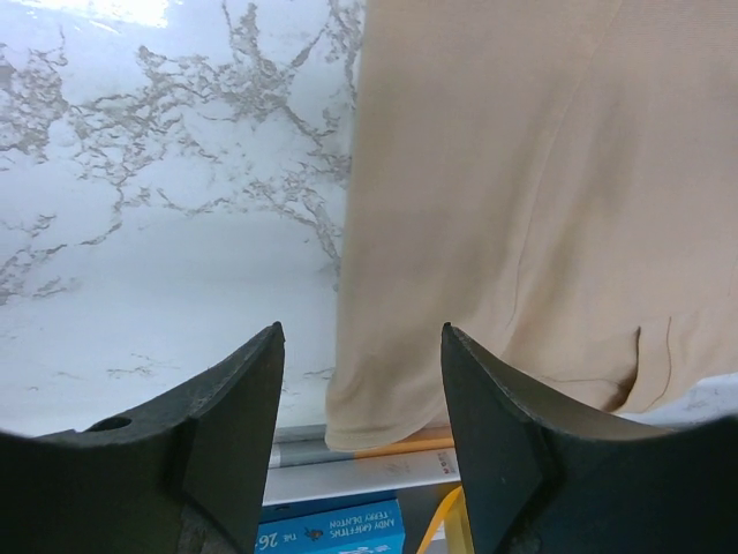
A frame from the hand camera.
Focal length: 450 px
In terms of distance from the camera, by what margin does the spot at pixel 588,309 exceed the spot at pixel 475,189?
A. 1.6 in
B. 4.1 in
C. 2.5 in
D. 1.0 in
C
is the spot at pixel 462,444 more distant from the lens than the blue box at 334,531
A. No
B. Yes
A
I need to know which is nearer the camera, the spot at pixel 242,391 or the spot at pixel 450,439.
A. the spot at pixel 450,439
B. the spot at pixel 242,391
B
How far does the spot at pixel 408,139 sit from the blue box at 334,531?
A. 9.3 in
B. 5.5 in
A
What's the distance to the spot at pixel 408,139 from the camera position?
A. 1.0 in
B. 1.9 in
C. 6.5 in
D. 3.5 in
C
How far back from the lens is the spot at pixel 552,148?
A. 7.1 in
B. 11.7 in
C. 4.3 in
A
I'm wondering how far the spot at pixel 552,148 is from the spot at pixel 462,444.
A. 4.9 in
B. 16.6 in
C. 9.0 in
A
